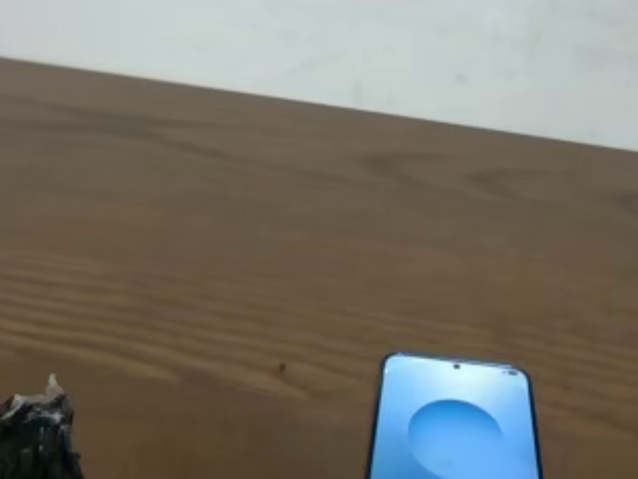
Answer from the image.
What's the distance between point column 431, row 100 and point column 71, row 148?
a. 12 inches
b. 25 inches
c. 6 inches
a
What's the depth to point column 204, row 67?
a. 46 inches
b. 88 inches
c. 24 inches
c
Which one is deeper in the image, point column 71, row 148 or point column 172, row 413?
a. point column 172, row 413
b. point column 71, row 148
b
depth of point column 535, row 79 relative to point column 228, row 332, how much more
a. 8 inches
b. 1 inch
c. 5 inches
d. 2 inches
a
